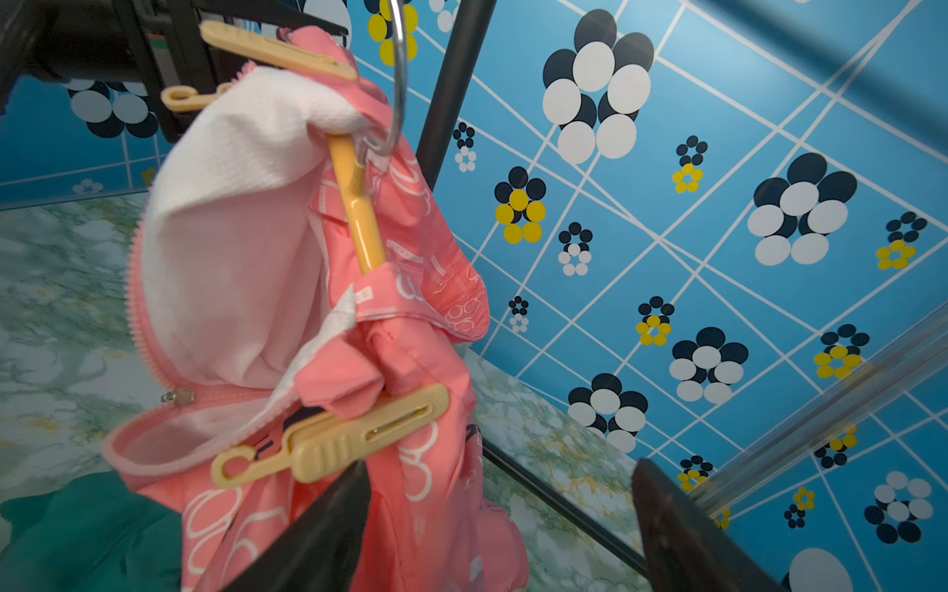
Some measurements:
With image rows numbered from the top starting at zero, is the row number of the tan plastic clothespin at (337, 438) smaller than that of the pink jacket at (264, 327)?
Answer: no
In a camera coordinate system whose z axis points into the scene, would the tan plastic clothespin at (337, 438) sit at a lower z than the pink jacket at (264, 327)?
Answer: yes
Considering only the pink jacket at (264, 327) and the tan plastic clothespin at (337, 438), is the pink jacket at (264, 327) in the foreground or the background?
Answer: the background
